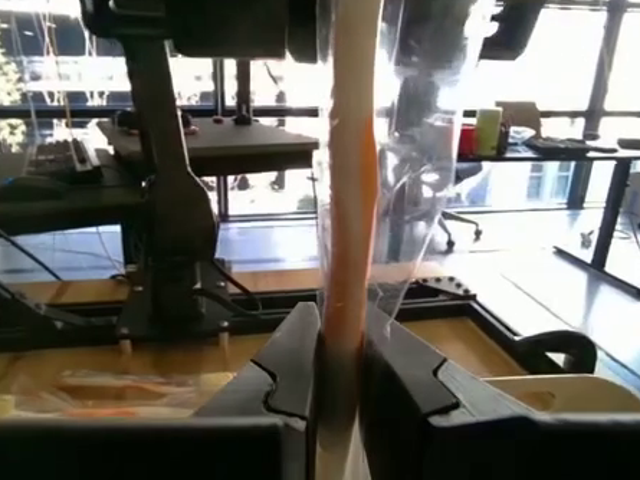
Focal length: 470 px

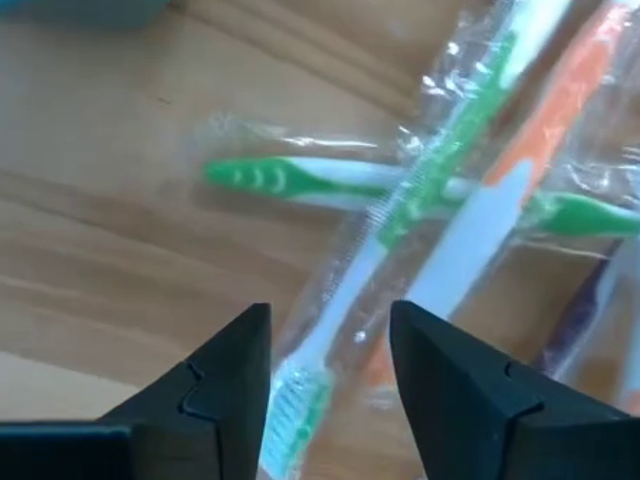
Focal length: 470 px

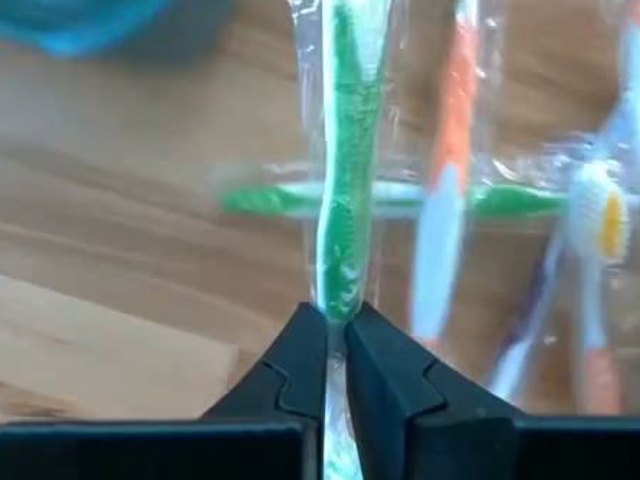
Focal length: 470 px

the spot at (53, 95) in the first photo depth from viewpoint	10 feet.
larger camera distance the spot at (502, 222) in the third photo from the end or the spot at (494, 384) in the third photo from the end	The spot at (502, 222) in the third photo from the end.
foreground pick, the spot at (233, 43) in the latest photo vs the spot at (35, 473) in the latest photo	The spot at (35, 473) in the latest photo.
